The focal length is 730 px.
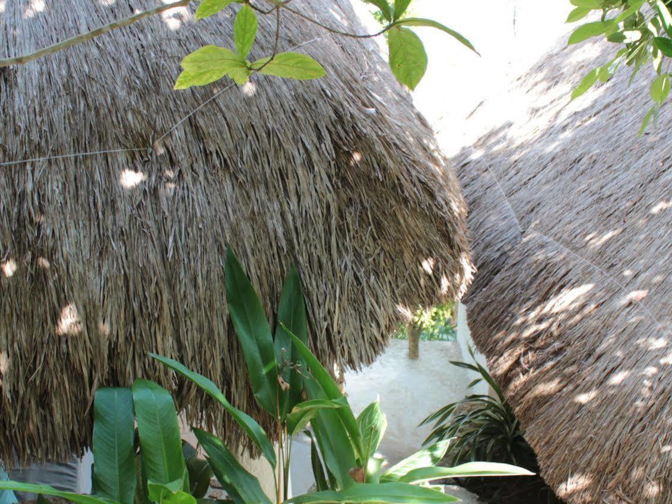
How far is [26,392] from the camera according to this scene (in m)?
2.15

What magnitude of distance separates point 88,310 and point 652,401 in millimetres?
2142

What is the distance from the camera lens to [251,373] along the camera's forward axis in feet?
7.41

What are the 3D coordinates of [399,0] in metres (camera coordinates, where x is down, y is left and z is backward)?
(-0.35, -0.09, -1.05)

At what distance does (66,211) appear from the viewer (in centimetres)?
220

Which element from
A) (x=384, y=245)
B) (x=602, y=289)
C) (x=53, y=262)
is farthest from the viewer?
(x=602, y=289)

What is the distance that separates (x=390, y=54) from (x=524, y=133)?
4.14 meters

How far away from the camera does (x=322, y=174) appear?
2484 mm

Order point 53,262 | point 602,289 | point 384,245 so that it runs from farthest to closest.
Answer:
point 602,289
point 384,245
point 53,262

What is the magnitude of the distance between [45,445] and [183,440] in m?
0.42

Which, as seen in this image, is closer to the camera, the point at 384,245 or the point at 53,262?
the point at 53,262

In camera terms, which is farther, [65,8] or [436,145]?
[436,145]

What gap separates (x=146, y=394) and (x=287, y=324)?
50cm

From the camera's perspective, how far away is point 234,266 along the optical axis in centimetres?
230

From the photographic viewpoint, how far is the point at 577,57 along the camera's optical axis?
17.2 ft

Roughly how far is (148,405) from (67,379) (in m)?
0.28

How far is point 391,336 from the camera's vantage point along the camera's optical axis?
2619 mm

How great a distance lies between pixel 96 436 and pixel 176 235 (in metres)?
0.65

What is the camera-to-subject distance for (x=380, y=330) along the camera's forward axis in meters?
2.55

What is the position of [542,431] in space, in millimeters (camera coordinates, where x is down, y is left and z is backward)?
(797, -912, -3223)

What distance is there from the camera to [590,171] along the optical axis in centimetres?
412

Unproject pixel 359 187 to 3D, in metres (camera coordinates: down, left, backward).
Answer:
(-0.22, -0.08, -2.54)

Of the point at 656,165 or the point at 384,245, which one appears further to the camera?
the point at 656,165
